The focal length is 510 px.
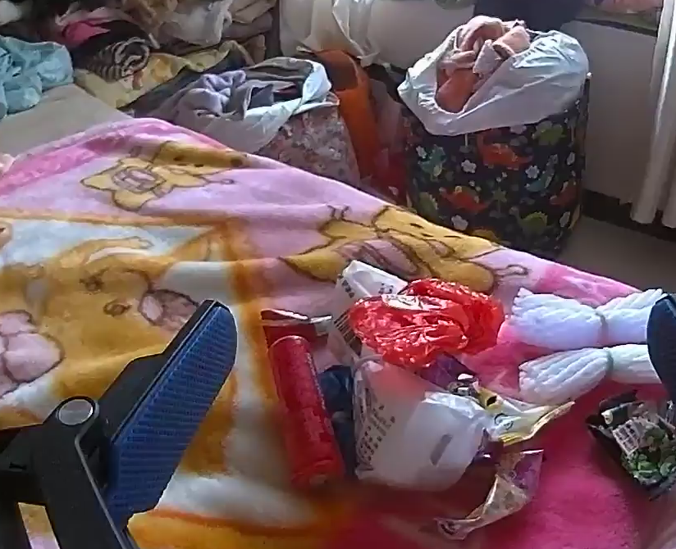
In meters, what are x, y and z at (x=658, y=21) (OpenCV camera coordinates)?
(0.908, -0.703, 1.099)

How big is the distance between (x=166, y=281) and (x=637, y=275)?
1.27 m

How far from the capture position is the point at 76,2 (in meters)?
1.28

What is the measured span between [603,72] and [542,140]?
0.41 metres

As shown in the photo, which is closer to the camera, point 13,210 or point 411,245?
point 411,245

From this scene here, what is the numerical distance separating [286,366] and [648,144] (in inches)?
54.77

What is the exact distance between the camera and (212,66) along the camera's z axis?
162.1 centimetres

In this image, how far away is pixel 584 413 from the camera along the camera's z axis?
319 mm

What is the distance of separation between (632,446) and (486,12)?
1499 mm

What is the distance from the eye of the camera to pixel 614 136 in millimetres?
1319

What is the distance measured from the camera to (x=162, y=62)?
5.008 ft

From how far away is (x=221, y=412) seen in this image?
0.32 m

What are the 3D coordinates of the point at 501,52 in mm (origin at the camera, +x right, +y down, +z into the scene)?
(390, -537, 1093)

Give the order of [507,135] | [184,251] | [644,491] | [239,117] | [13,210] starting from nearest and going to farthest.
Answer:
[644,491] < [184,251] < [13,210] < [507,135] < [239,117]

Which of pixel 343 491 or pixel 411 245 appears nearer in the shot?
pixel 343 491

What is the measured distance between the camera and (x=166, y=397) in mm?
93

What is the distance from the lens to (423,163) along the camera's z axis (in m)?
1.35

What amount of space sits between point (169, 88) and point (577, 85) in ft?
4.07

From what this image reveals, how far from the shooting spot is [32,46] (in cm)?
114.8

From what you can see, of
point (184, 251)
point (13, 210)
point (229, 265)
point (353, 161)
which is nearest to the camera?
point (229, 265)

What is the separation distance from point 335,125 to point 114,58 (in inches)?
30.34

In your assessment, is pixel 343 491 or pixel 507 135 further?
pixel 507 135

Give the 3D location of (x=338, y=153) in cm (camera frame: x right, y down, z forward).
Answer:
(-0.2, -37.6, 155.4)
